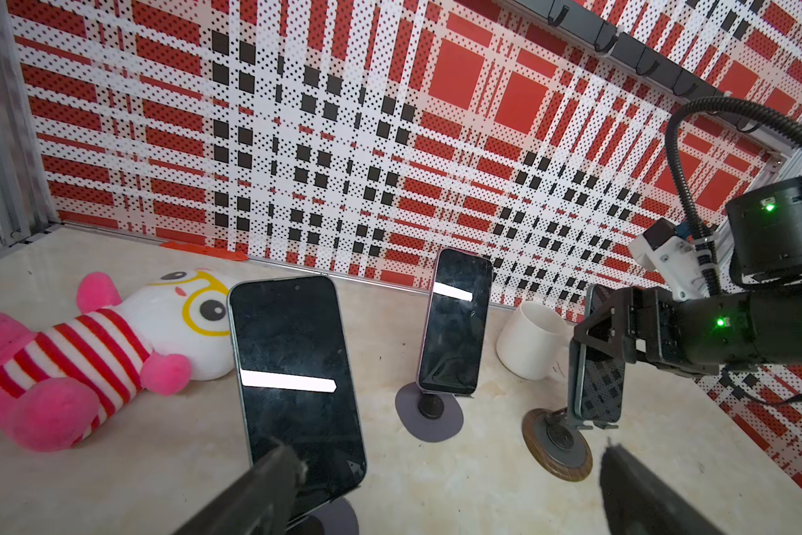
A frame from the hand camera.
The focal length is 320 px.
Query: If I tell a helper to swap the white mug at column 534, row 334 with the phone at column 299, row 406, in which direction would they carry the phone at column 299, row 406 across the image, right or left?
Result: right
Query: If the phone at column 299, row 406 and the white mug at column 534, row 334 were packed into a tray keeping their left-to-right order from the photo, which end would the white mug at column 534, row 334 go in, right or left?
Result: right
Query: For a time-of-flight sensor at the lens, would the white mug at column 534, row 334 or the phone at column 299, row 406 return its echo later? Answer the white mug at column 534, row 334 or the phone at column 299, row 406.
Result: the white mug
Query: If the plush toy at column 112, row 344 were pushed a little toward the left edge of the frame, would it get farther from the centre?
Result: yes
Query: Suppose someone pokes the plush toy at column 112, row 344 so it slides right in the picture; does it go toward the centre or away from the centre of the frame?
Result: toward the centre
